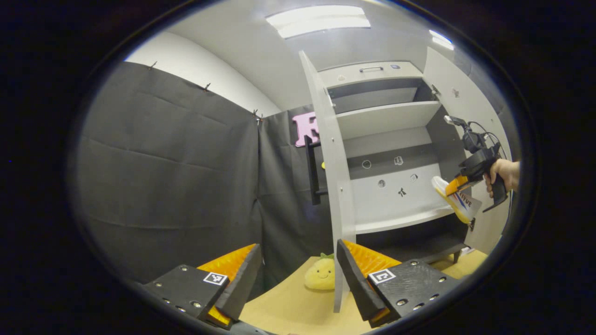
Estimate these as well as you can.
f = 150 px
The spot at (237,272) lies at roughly 7.3 centimeters from the camera.
